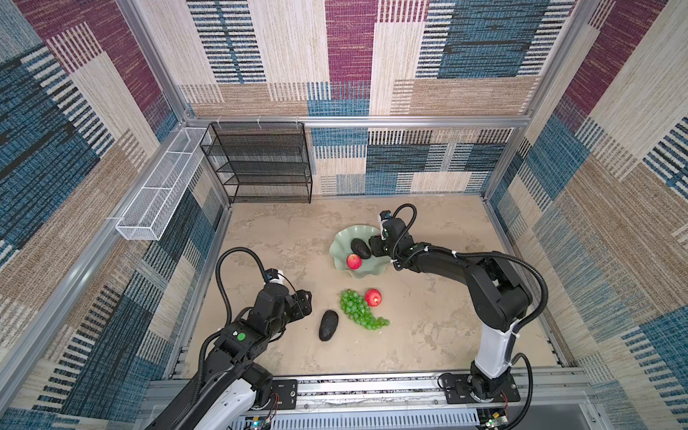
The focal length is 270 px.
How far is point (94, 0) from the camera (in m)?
0.624
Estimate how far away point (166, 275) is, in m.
0.855
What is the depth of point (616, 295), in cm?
67.3
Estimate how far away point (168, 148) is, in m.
0.837
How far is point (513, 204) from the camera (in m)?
1.088
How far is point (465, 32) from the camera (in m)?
0.772
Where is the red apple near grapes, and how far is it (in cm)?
(373, 297), 87.8 cm
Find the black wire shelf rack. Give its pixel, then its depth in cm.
(254, 162), 112.2 cm
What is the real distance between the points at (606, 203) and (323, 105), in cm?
85.9
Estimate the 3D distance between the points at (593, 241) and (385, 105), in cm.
73.4
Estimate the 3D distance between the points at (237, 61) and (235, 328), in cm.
75.6
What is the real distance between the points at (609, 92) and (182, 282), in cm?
134.8
